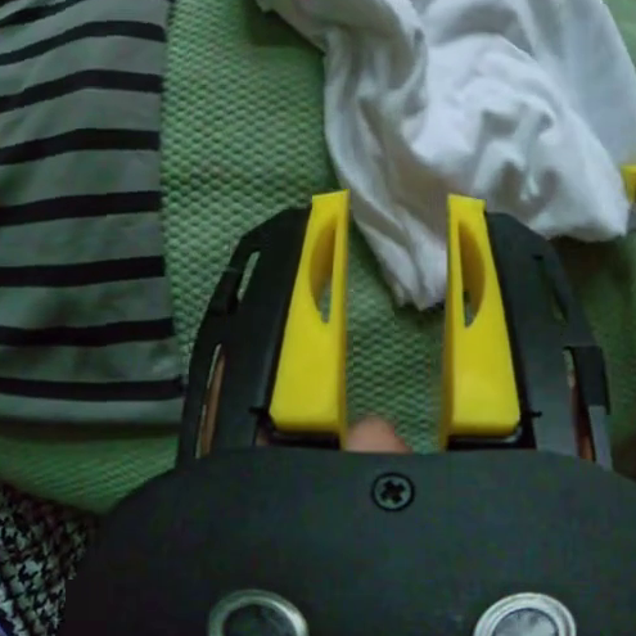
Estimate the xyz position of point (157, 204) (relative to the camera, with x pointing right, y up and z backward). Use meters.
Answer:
(-0.105, 0.065, -0.216)

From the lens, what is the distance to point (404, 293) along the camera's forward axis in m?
0.22

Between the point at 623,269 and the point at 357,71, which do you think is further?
the point at 623,269

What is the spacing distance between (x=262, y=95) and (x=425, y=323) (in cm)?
19.0

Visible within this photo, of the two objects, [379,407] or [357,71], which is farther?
[379,407]

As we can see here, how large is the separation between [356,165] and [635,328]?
266 millimetres

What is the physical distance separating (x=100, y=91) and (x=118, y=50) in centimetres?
3.2

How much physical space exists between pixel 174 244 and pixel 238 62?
133mm

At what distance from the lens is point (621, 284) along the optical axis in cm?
22.6

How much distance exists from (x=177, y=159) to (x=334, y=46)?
131mm

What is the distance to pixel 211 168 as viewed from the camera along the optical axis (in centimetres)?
22.1

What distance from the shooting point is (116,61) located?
180 mm

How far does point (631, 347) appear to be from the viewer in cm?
22.9

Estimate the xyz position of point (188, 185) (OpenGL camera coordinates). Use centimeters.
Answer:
(-8.9, 8.2, -22.5)

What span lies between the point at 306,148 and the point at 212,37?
4.53 inches

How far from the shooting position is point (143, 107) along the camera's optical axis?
19.7cm

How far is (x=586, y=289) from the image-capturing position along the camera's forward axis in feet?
0.74

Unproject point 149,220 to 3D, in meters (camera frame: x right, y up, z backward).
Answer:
(-0.108, 0.055, -0.214)

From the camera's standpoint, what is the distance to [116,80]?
0.18 metres

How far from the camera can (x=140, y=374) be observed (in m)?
0.23
